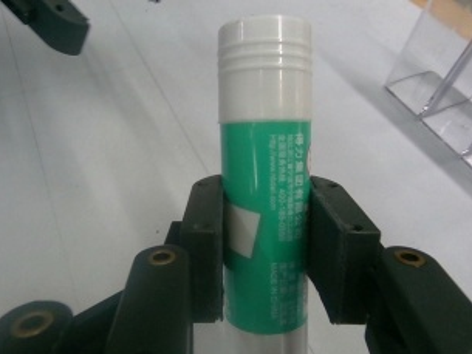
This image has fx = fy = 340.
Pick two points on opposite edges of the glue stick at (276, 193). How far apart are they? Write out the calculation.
Physical size ≈ 2.3 cm
Edge pixels: (225, 193), (308, 193)
Size in pixels = 308 - 225 = 83 px
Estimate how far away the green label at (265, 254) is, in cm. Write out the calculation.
Physical size ≈ 5.8 cm
Edge pixels: (265, 122), (265, 333)
Size in pixels = 333 - 122 = 211 px
Depth = focal length * physical size / size in pixels = 340 * 5.8 / 211 = 9.3 cm
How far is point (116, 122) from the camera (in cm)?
23.3
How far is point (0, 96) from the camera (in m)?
0.240
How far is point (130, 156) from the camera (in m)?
0.218
